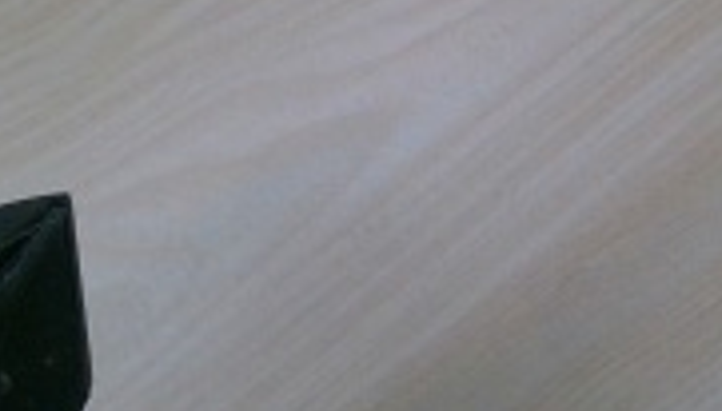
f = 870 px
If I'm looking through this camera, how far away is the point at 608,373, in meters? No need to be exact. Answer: 0.19m
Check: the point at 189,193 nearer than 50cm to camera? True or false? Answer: true
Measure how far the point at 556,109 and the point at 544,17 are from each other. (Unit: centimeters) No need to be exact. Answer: 3cm
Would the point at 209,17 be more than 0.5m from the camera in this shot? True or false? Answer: false
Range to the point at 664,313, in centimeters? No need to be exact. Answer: 19cm
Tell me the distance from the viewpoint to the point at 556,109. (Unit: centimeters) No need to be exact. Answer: 21cm
